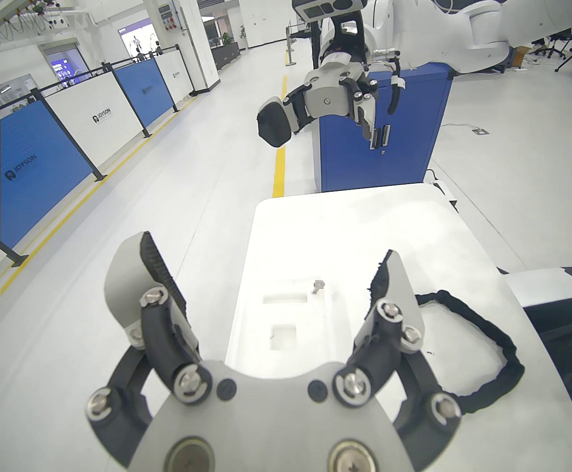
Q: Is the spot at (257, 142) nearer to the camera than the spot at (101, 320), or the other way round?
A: The spot at (101, 320) is closest.
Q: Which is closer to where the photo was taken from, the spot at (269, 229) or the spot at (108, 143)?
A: The spot at (269, 229) sits closer.
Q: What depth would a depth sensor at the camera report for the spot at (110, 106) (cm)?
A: Somewhere near 304 cm.
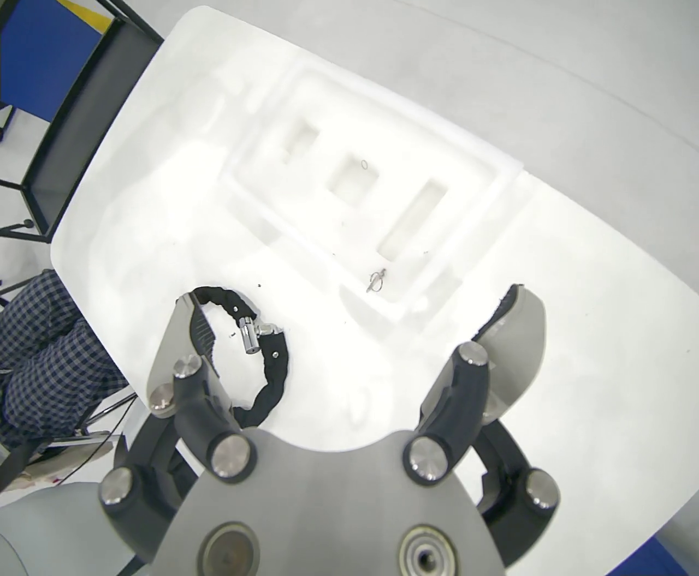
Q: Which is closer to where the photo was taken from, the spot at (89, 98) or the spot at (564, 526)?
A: The spot at (564, 526) sits closer.
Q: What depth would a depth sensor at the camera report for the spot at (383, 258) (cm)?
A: Somewhere near 29 cm.
